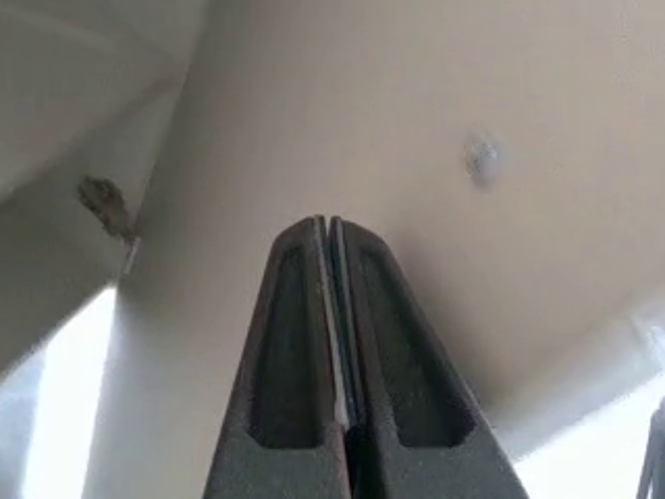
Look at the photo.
which is deeper the point at column 107, row 186 or the point at column 55, row 13

the point at column 107, row 186

What's the depth of the point at column 44, row 287 in this frame?

~67.6 cm

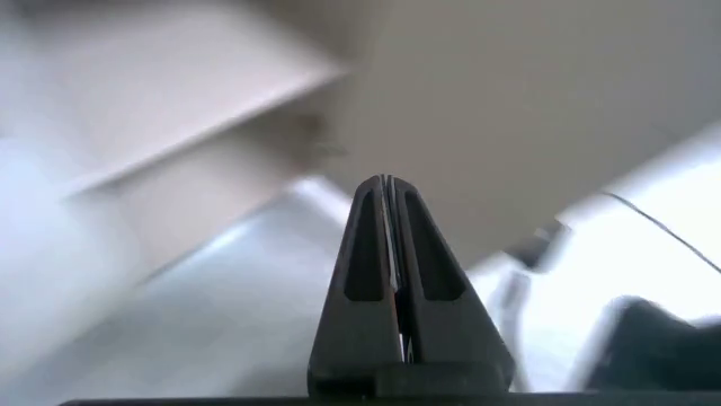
which is deeper the point at column 254, row 99 or the point at column 237, row 324

the point at column 237, row 324

What's the depth of the point at column 179, row 294 in this frame?

~70.6 cm

